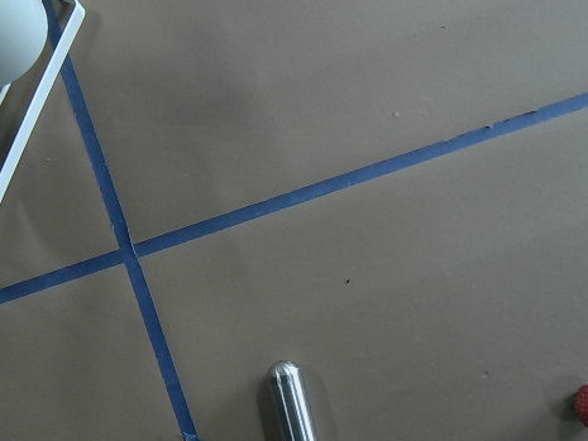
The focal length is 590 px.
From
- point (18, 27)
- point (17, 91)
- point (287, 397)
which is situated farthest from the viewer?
point (17, 91)

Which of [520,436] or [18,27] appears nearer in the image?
[18,27]

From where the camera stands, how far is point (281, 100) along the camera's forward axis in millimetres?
414

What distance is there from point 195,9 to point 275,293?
0.20 meters

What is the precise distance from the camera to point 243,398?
1.296 feet

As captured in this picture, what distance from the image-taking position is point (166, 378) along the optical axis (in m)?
0.40

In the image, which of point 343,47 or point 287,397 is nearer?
point 287,397

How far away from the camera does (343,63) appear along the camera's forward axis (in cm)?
41.7

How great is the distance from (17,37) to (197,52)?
131mm

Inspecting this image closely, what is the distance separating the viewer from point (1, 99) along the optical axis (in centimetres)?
40.4

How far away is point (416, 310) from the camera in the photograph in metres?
0.40

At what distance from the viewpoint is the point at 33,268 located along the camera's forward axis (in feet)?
1.31

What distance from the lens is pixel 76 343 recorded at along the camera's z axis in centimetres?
39.6

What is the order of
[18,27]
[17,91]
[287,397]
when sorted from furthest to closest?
[17,91] > [287,397] > [18,27]

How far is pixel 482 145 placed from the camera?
1.357ft

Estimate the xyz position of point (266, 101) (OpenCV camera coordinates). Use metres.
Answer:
(-0.019, -0.082, 0.414)

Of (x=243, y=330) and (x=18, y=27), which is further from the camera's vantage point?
(x=243, y=330)

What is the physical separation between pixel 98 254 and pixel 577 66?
1.181ft

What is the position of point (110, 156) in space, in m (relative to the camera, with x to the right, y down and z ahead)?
(-0.126, -0.044, 0.408)

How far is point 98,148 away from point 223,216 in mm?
97

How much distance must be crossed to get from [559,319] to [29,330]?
0.36m

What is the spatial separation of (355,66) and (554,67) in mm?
141

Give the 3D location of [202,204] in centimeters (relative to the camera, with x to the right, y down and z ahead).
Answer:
(-6.2, -1.1, 40.6)
